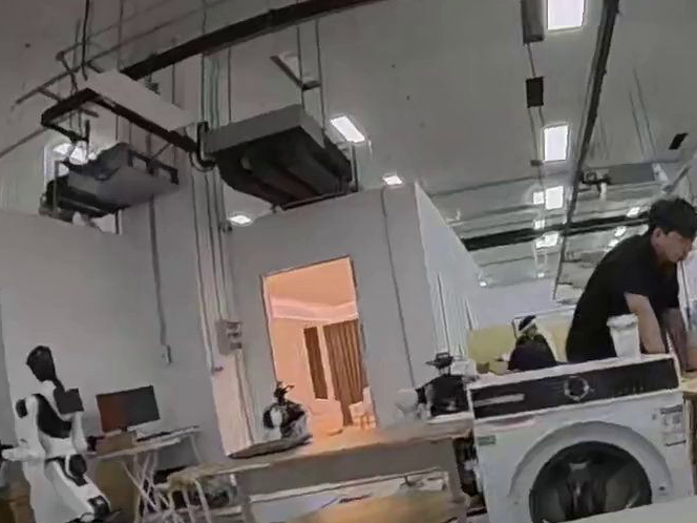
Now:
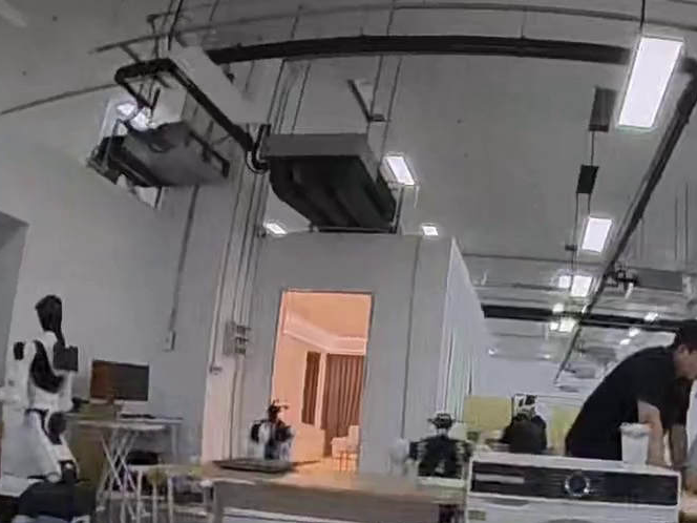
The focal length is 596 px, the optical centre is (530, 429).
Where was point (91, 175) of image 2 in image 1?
[46, 222]
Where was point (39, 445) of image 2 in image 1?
[66, 492]
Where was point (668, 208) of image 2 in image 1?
[622, 102]
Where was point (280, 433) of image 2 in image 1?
[292, 412]
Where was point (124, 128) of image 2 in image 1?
[65, 167]
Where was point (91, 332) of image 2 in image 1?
[87, 369]
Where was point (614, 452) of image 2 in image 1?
[608, 348]
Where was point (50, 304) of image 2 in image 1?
[40, 354]
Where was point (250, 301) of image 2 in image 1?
[233, 296]
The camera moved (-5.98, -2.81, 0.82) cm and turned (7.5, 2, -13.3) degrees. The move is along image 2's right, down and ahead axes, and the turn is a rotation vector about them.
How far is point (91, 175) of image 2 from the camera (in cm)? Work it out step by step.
In image 1: (46, 222)
Lens distortion: too large to triangulate
Estimated depth ≈ 437.0 cm
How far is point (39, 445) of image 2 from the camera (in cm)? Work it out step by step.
In image 1: (66, 492)
Lens distortion: too large to triangulate
Estimated depth ≈ 300.0 cm
